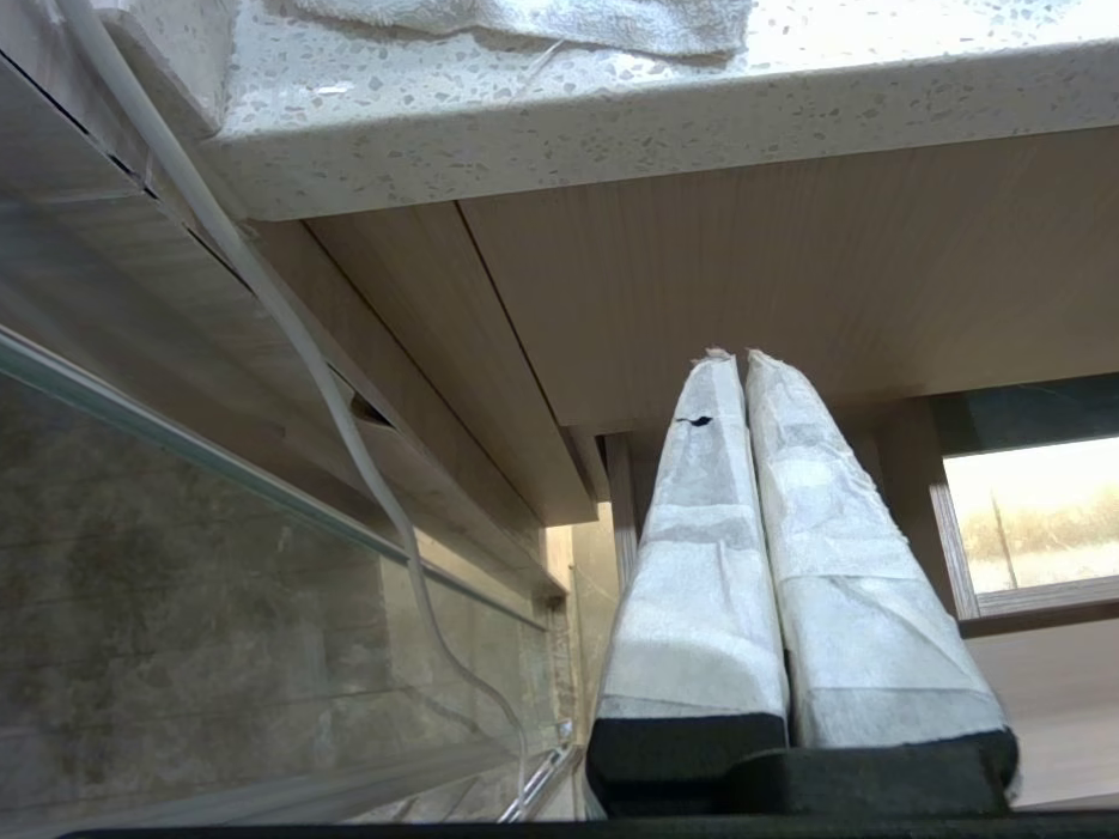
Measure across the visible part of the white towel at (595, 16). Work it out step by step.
Physical span: about 12.1 cm
Edge pixels: (326, 16), (747, 16)
Span in pixels = 747 - 326 = 421 px
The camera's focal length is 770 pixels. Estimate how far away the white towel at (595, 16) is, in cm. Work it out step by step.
Depth = focal length * physical span / span in pixels = 770 * 12.1 / 421 = 22.1 cm
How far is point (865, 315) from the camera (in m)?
0.43
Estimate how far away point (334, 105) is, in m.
0.22
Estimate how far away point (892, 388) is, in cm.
54.6
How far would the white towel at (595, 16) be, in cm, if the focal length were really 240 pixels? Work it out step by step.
Depth = focal length * physical span / span in pixels = 240 * 12.1 / 421 = 6.9 cm
